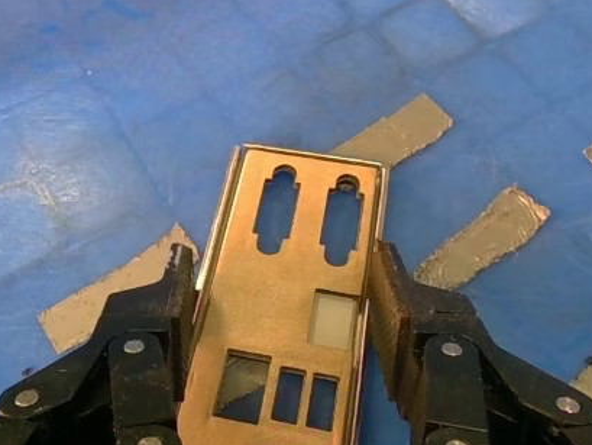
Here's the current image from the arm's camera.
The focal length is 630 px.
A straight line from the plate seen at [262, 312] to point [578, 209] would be 12.0cm long.
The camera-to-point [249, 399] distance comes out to 18.2cm.
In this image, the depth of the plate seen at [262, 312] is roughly 19.5cm.
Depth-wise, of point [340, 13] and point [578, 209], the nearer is point [578, 209].
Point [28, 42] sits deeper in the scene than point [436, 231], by 5.4cm.
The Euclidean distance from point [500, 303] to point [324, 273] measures 5.9cm.
